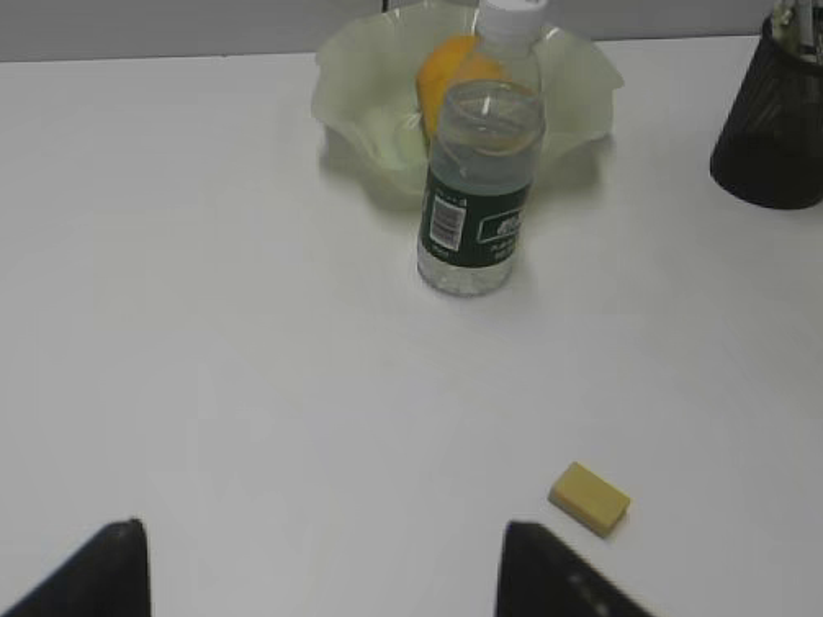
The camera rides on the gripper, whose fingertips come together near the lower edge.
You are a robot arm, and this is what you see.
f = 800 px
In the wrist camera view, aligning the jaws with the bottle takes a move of 3.5in right and 1.3in up.
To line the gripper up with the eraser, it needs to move 5.0in right.
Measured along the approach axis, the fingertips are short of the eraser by 9.3in.
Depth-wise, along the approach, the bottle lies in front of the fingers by 12.9in.
